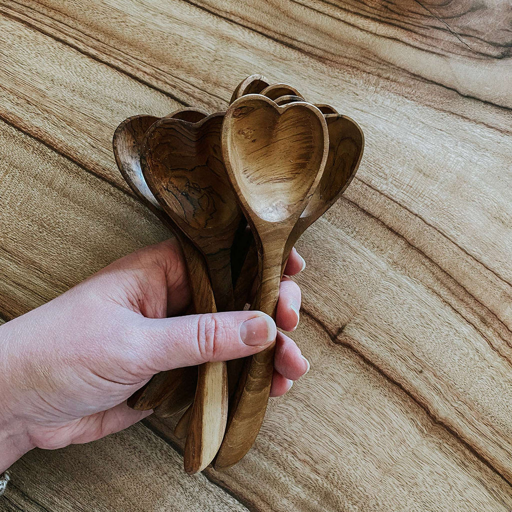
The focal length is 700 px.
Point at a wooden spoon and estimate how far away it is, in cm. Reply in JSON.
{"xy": [271, 214], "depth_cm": 30.0}
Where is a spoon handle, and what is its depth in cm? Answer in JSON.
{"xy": [205, 387], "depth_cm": 30.1}
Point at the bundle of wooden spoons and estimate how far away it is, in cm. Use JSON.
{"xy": [218, 240], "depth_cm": 31.6}
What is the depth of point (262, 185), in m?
0.300
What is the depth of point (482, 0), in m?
0.359
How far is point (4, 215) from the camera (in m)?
0.357
